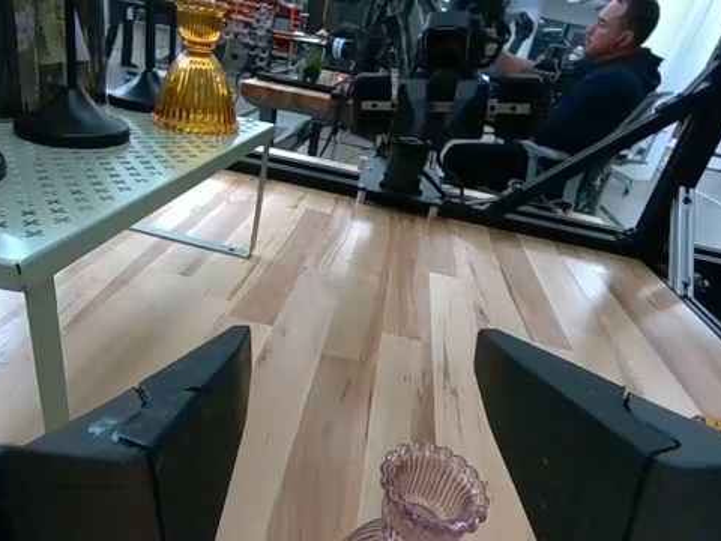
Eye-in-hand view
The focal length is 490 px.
To get the tool pointing straight at the pink holder at (425, 489), which way do I go and by how much?
[A] left 28 mm, up 85 mm [B] right 28 mm, down 85 mm [C] left 28 mm, down 85 mm [D] right 28 mm, up 85 mm
B
How far must the jaws travel forward to reach the level of the pink holder at (425, 489)?
[A] 51 mm [B] 36 mm
A
